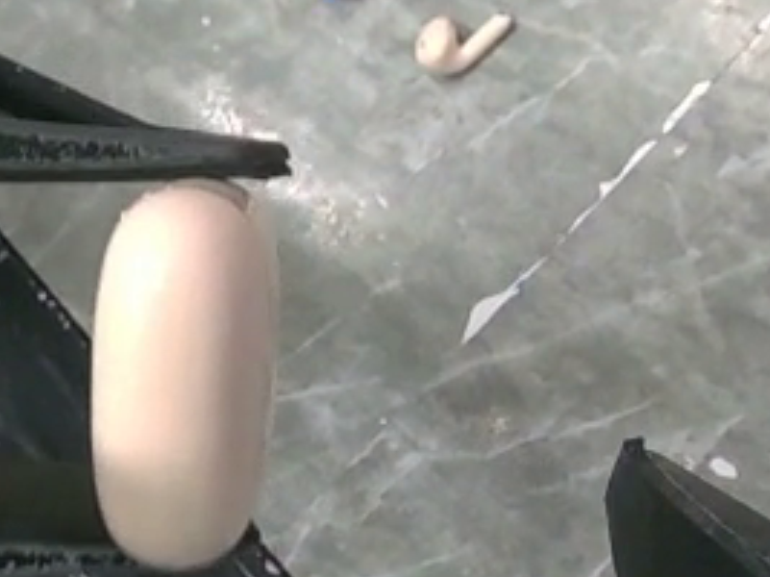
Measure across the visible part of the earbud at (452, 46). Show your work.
True size ~ 2.5 cm
Endpoints: (416, 48), (493, 45)
Size in pixels = sqrt((493 - 416)**2 + (48 - 45)**2) = 77 px
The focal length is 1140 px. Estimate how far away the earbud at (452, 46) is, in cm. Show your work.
Depth = focal length * true size / size in pixels = 1140 * 2.5 / 77 = 37.0 cm
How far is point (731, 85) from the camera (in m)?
0.339
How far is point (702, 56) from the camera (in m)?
0.342
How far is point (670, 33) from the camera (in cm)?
34.6
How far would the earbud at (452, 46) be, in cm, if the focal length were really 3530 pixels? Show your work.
Depth = focal length * true size / size in pixels = 3530 * 2.5 / 77 = 114.6 cm
